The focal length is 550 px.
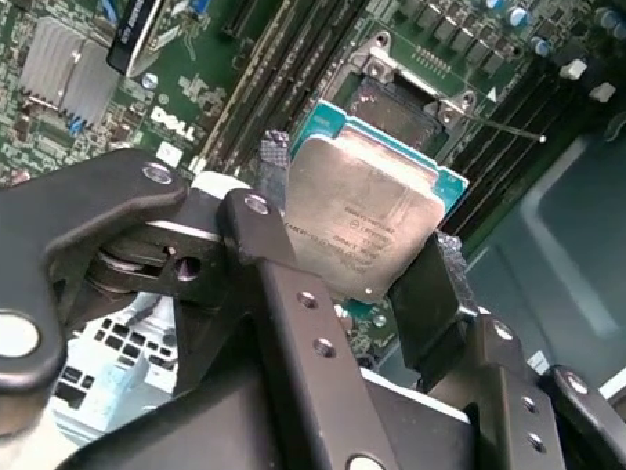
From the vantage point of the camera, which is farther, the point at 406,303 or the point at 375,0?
the point at 375,0

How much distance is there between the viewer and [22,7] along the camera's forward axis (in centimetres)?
27.8

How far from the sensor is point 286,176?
129 mm

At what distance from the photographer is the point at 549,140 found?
30.2 centimetres

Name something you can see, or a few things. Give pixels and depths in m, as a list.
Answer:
- cpu [365, 220]: 0.142 m

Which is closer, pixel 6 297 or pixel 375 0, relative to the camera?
pixel 6 297

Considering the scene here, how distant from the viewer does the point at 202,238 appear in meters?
0.102

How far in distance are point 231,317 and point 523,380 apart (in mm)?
53

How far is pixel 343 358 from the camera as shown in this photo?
78mm

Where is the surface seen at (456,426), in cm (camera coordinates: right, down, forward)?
(2.3, 3.1, 8.8)

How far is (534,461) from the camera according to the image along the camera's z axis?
0.079 meters

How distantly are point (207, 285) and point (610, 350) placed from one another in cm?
17.7

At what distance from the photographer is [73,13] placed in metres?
0.281

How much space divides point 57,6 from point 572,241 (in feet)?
0.930

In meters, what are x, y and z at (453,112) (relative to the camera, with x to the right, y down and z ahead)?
(0.074, -0.065, 0.293)

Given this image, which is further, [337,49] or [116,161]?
[337,49]

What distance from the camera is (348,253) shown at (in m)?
0.146
